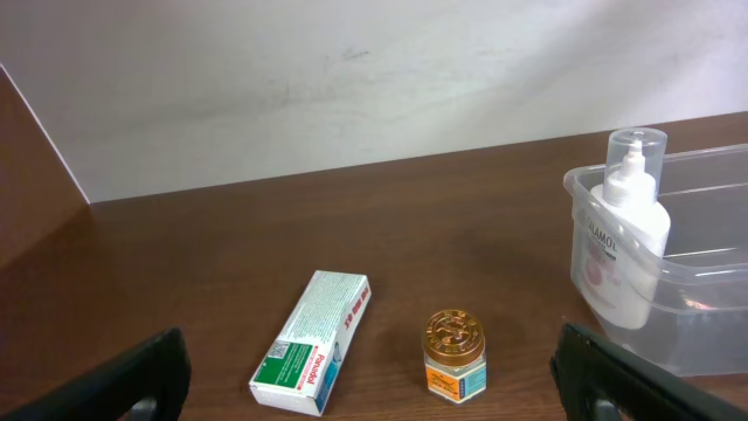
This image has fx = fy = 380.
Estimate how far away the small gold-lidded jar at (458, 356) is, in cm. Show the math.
True span: about 3.7 cm
Opposite edges: (424, 358), (483, 355)
Apparent span = sqrt((483 - 424)^2 + (358 - 355)^2) = 59 px
Distance = focal length * true span / apparent span = 380 * 3.7 / 59 = 23.8 cm
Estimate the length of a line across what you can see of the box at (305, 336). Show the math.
True span: about 5.2 cm
Opposite edges: (283, 327), (346, 353)
Apparent span = sqrt((346 - 283)^2 + (353 - 327)^2) = 68 px
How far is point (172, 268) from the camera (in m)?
0.450
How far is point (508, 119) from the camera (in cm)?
59.1
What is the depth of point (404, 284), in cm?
36.3
